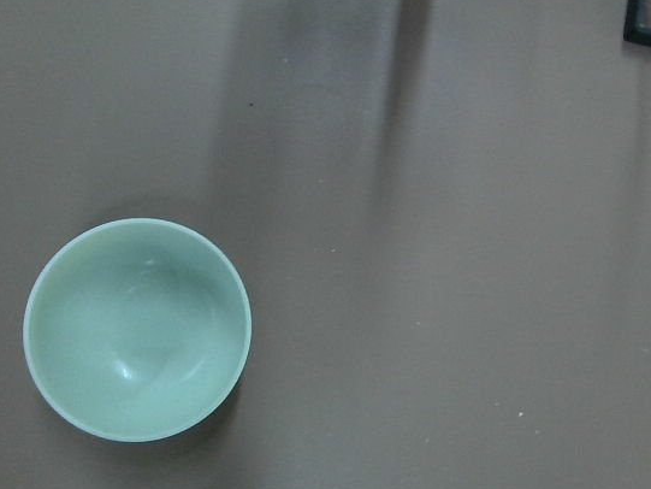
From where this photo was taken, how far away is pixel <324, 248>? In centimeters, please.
41.0cm
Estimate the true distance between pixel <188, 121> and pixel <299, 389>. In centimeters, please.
21.2cm
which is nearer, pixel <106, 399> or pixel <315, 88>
Pixel <106, 399>
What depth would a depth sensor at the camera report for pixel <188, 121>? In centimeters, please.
41.5cm
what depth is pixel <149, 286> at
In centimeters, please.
39.3cm
